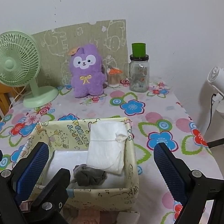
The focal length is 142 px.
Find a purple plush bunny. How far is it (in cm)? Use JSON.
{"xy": [87, 70], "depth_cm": 54.3}
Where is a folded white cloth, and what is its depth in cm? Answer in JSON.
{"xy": [108, 146], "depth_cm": 23.0}
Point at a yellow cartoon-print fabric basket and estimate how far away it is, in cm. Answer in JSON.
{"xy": [102, 198], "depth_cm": 16.0}
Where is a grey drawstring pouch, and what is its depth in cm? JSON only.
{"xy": [89, 176], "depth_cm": 22.4}
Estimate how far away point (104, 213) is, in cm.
20.4
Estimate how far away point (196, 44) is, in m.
0.558
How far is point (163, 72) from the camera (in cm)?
65.5
